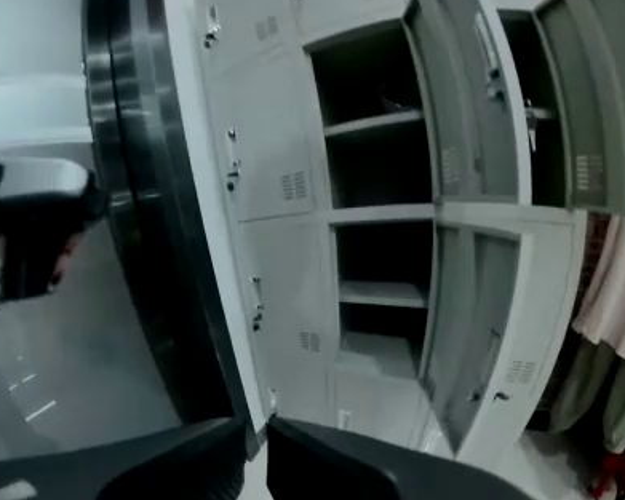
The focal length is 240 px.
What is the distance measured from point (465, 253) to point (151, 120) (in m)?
0.825

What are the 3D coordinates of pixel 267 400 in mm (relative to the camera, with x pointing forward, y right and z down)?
(867, -166, 622)

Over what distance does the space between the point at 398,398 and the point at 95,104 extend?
51.67 inches

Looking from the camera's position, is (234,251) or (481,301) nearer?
(481,301)

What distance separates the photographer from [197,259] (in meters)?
0.634

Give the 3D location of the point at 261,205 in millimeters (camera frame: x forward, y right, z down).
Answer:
(691, -144, -132)

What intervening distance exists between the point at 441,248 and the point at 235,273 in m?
0.609

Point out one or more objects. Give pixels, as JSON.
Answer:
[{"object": "open doors", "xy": [622, 104]}]

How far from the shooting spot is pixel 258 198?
689 millimetres

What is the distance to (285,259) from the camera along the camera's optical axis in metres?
0.701

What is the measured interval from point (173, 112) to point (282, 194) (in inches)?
15.19

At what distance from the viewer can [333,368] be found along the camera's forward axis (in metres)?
0.714

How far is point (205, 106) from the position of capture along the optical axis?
679 millimetres

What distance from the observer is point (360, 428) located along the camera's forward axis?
0.719 metres

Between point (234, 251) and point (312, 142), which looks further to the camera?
point (234, 251)

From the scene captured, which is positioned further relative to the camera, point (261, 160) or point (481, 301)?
point (261, 160)

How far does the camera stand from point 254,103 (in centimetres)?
62.4

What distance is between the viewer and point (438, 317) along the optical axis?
562 millimetres
